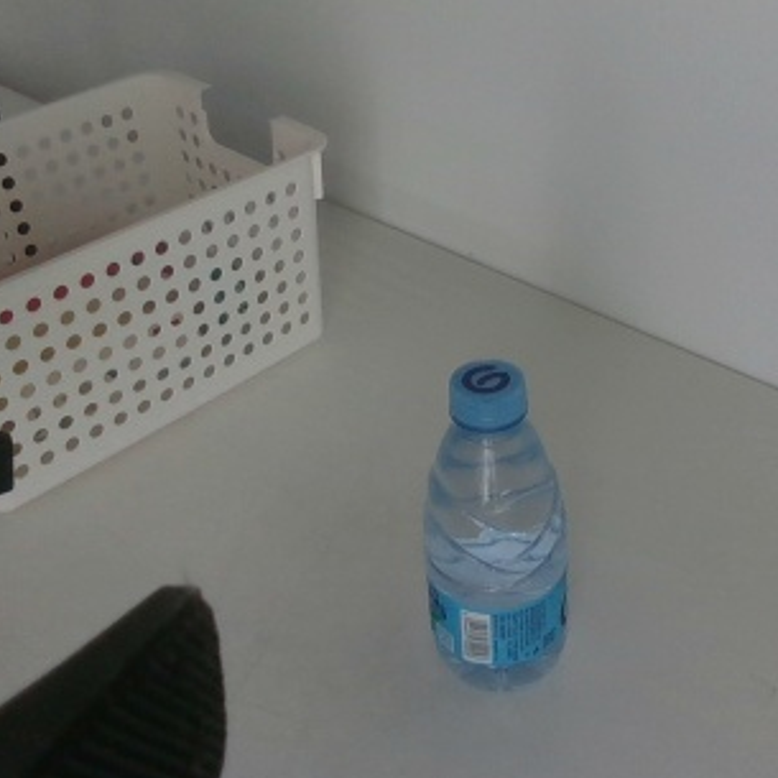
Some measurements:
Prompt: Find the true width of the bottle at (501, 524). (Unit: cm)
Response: 6 centimeters.

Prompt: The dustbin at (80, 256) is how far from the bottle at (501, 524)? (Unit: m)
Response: 0.27 meters.

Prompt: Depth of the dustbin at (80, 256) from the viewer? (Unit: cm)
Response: 59 centimeters.

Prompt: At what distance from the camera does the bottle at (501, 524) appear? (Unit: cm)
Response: 47 centimeters.

